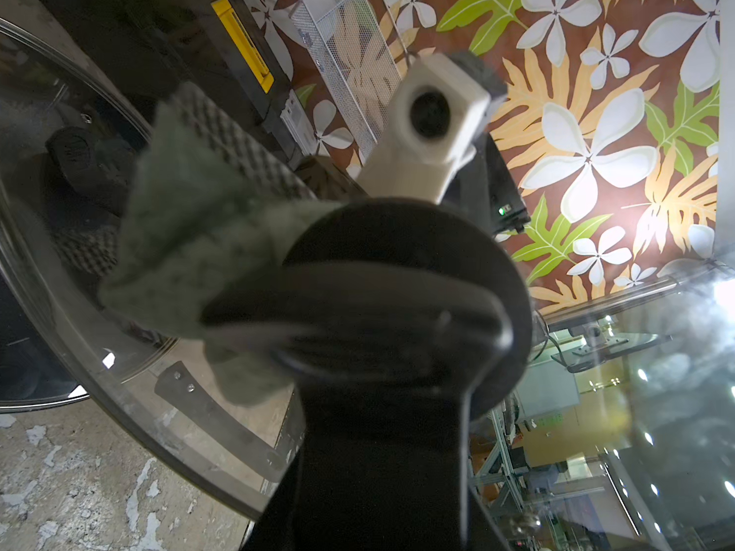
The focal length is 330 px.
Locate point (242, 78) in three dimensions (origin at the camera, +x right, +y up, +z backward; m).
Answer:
(-0.183, 0.271, -0.485)

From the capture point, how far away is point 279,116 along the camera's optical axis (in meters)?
0.538

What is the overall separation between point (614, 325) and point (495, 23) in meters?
0.723

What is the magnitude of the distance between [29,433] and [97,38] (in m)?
0.455

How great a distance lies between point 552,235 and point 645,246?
216 millimetres

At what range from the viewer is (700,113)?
24.52 inches

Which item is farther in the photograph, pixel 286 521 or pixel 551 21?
pixel 551 21

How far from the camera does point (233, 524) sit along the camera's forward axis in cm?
45.0

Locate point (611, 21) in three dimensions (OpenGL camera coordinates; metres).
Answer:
(0.443, 0.433, -0.576)

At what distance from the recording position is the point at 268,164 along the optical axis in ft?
0.275

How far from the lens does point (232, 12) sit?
1.642 ft

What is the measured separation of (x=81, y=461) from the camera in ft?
1.073

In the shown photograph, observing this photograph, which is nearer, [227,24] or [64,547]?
[64,547]

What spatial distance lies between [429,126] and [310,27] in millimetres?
518

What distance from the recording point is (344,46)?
2.107 feet

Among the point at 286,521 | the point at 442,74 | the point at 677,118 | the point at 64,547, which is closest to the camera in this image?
the point at 286,521

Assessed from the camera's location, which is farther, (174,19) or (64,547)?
(174,19)

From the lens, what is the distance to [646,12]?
1.850 feet

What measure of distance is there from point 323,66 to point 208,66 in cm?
18.6

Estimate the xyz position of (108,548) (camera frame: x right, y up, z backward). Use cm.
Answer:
(-24.2, -24.0, -32.7)

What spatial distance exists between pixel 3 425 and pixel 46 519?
0.271 feet

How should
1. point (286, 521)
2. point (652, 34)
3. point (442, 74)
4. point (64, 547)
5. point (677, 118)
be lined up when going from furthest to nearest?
point (677, 118) > point (652, 34) > point (64, 547) > point (442, 74) > point (286, 521)

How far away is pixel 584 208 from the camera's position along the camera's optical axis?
732 mm
